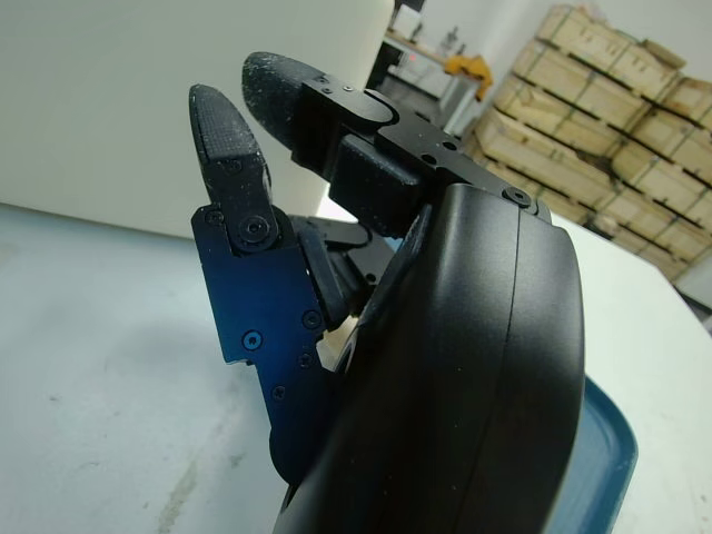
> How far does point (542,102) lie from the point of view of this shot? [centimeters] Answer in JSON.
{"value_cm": 244.6}
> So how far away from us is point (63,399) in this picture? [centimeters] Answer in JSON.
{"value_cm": 12.8}
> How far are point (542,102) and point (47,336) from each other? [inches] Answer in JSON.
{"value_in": 119.8}
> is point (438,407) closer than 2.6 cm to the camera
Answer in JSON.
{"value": false}
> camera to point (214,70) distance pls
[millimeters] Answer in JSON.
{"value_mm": 157}
